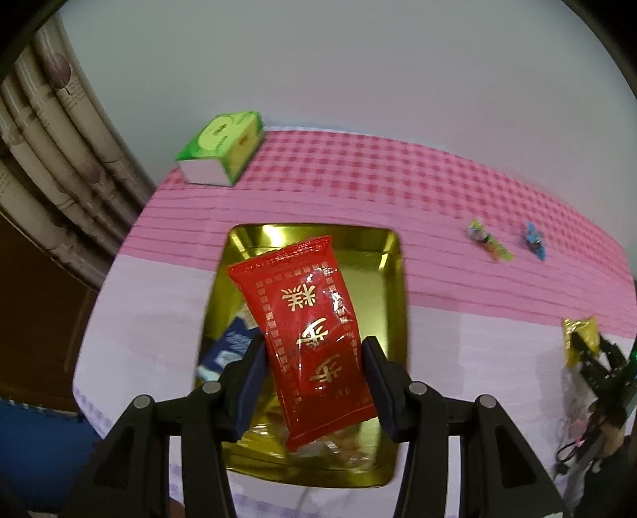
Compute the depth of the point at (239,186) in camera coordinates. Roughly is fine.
I'd say 34cm.

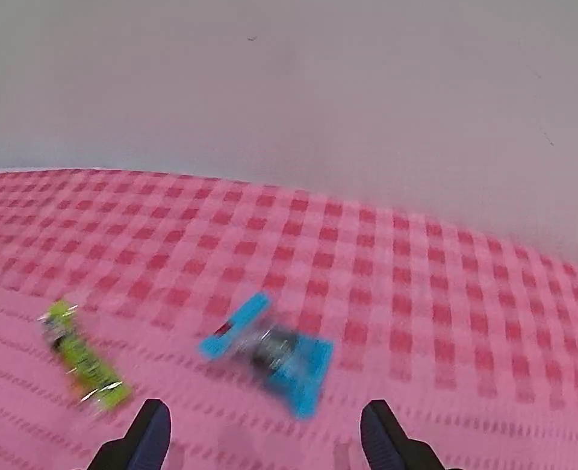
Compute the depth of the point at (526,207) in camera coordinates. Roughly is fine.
I'd say 24cm.

